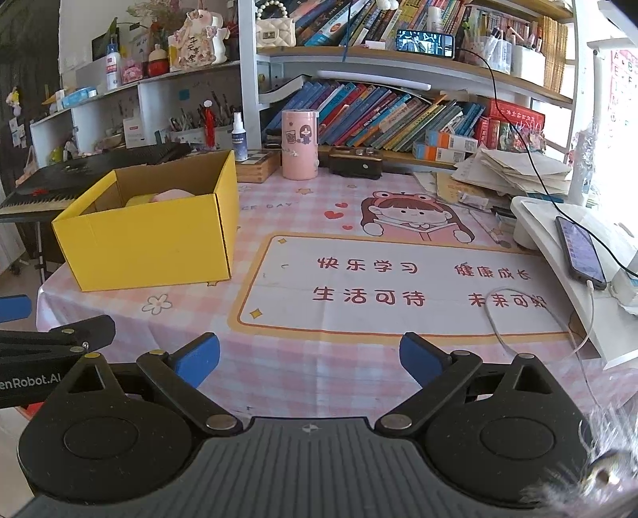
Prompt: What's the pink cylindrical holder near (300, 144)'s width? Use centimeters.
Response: ~8 centimeters

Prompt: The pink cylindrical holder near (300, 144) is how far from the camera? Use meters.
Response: ~0.63 meters

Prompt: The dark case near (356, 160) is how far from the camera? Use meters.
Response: ~0.67 meters

